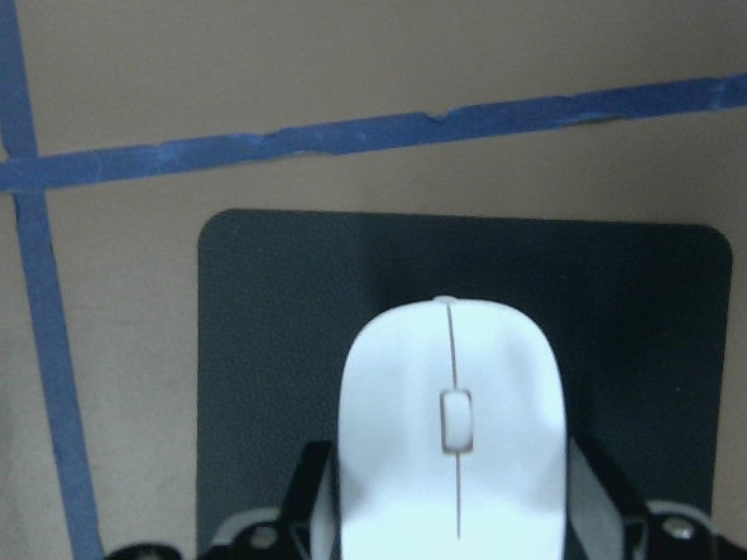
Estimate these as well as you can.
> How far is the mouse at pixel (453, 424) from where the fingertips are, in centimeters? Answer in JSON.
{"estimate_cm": 2.0}
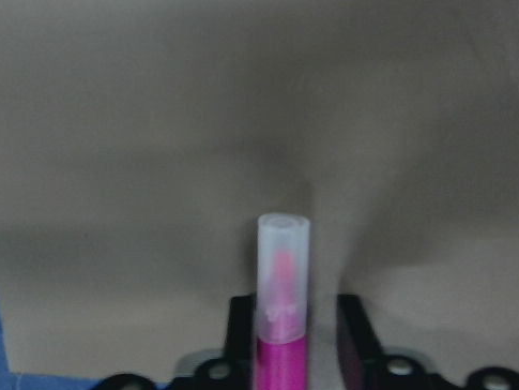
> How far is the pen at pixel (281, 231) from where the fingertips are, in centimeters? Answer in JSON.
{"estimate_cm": 3.2}
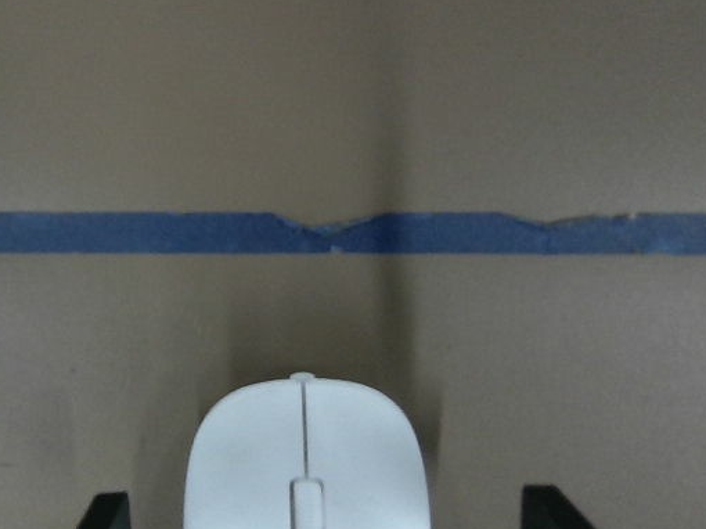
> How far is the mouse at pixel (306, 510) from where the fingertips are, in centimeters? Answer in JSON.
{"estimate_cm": 1.6}
